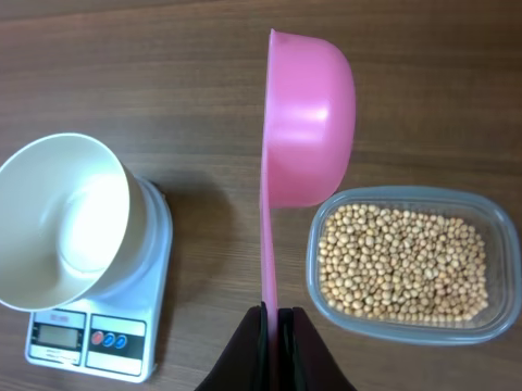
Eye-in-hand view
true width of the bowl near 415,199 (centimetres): 16
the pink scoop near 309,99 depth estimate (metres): 0.12
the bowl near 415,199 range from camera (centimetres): 29
